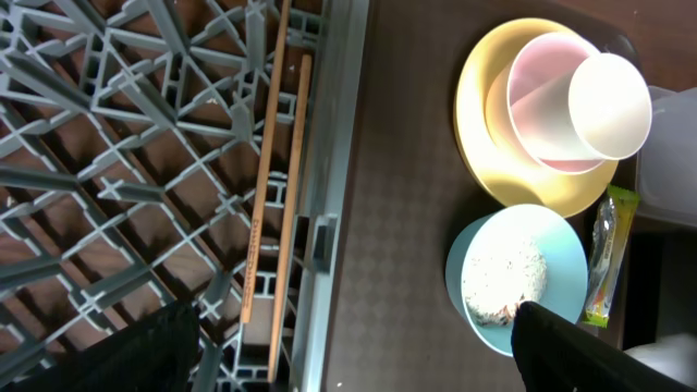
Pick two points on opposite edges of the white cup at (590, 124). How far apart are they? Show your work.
Real size ≈ 6.8 cm
Opposite edges: (562, 76), (611, 159)
Size in the image = √((611 - 562)² + (159 - 76)²) = 96 px
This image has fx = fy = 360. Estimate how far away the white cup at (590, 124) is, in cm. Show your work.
Depth = focal length · real size / size in the image = 360 · 6.8 / 96 = 25.5 cm
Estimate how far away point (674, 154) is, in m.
0.375
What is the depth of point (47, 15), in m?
0.228
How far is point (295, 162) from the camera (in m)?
0.261
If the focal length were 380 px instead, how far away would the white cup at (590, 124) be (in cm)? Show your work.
Depth = focal length · real size / size in the image = 380 · 6.8 / 96 = 26.9 cm
